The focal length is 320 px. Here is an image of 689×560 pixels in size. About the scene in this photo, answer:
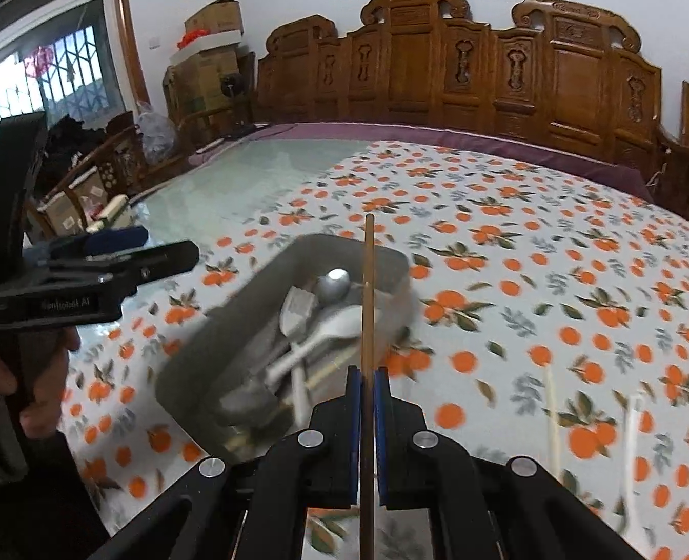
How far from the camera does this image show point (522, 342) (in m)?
0.232

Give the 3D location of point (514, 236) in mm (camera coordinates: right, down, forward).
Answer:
(206, -56, 344)

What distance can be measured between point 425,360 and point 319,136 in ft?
4.046

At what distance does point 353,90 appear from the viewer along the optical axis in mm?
1345

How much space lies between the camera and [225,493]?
0.192 feet

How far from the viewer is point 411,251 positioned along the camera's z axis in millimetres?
348

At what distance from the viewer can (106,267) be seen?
0.382 ft

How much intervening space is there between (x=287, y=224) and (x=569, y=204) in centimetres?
43.3

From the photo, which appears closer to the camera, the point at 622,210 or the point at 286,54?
the point at 622,210

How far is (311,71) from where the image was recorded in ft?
4.718

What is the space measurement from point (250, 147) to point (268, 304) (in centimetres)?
76.5

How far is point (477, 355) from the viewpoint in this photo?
0.761 ft

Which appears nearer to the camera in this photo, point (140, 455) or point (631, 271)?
point (140, 455)

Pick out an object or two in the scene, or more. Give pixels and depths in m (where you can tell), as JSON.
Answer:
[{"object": "metal tray", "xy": [205, 359], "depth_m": 0.237}, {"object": "white utensil", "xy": [635, 415]}, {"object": "dark wooden chopstick", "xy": [367, 282]}, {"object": "pale chopstick", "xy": [552, 415], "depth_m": 0.176}]

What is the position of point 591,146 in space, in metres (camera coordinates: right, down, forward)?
(0.880, -0.509, 0.808)

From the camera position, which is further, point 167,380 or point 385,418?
point 167,380

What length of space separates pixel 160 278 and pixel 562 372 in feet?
0.944

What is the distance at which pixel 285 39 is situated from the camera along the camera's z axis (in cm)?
143.7
